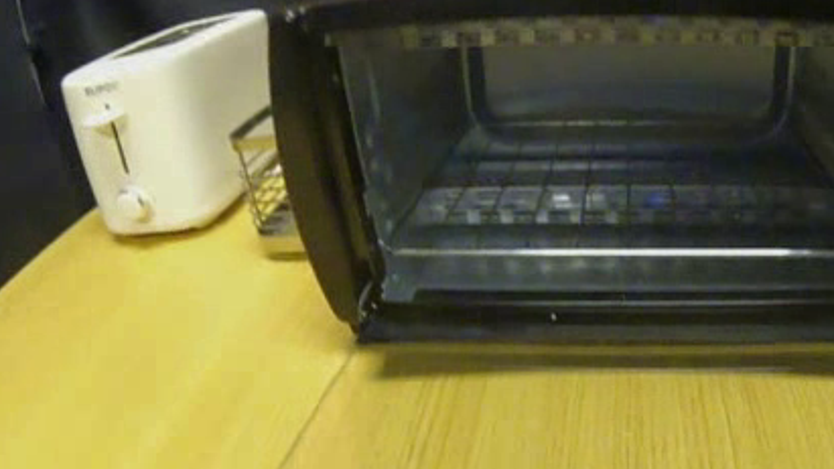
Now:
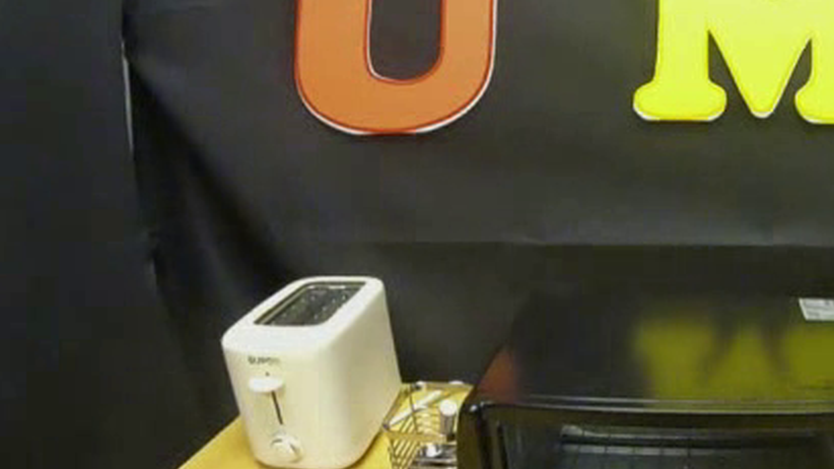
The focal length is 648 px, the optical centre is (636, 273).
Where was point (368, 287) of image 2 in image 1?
[243, 17]
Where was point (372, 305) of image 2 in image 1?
[243, 31]
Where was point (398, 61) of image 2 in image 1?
out of view
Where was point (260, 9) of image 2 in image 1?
out of view
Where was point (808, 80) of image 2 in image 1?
out of view
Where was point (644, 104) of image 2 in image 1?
out of view
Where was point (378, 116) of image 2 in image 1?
out of view
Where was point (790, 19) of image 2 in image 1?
out of view
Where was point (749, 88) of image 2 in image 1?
out of view
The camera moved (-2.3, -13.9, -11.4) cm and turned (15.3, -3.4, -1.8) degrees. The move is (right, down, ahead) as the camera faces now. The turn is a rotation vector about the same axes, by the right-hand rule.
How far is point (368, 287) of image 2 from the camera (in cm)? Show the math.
Same point in image 1: (243, 17)
Lens distortion: too large to triangulate
Depth ≈ 62.2 cm
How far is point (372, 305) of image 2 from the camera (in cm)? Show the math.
Same point in image 1: (243, 31)
Lens distortion: too large to triangulate
Depth ≈ 61.1 cm
